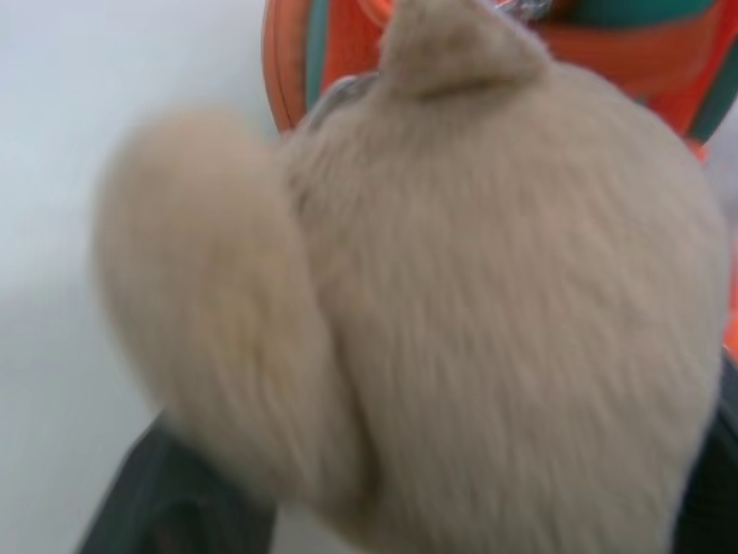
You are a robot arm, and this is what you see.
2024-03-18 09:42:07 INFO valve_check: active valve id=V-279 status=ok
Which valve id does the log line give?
V-279
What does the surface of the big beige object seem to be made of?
Soft, furry plush fabric
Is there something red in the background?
Yes, there is.
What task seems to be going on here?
The gripper seems to be picking up or holding a beige furry object.
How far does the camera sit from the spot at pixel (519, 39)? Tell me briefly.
Depth: 0.062 m.
